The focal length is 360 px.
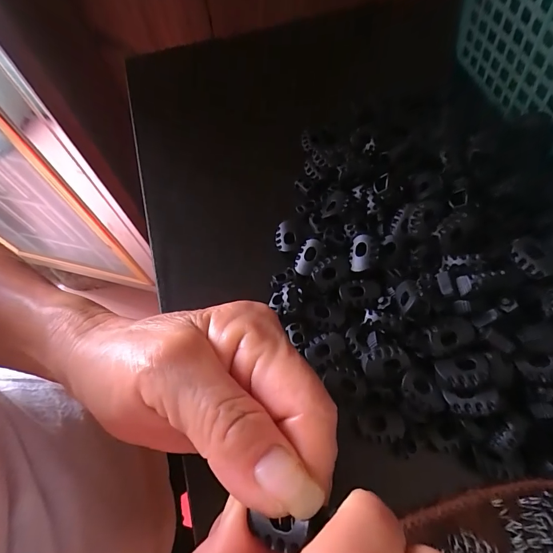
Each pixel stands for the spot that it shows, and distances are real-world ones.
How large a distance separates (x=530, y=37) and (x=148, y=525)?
0.399m

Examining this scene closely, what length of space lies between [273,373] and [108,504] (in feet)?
0.698

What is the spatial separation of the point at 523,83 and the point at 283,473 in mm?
251

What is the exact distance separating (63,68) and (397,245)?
49.0 centimetres

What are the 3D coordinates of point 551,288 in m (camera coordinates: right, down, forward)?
(0.119, 0.005, 0.156)

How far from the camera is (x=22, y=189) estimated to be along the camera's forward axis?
23.80 inches

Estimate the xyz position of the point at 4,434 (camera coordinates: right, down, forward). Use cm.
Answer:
(-17.0, 9.9, 22.5)

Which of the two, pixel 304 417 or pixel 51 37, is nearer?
pixel 304 417

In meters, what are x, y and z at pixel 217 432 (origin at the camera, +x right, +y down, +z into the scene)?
(-0.017, 0.046, 0.105)

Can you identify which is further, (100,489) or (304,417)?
(100,489)

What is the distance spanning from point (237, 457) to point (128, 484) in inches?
8.37

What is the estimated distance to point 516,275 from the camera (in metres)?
0.164

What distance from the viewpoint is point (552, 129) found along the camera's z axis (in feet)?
0.666

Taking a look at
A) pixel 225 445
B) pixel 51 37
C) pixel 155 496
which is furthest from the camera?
pixel 51 37

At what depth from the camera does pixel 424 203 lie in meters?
0.186

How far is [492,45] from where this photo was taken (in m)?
0.226

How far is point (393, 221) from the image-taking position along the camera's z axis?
195 millimetres

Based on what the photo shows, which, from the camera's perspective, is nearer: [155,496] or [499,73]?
[499,73]

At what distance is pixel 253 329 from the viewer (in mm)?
129

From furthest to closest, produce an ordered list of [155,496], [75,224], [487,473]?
1. [75,224]
2. [155,496]
3. [487,473]

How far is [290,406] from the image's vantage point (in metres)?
0.116

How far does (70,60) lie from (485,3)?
0.471 m

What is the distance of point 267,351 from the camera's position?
0.411ft
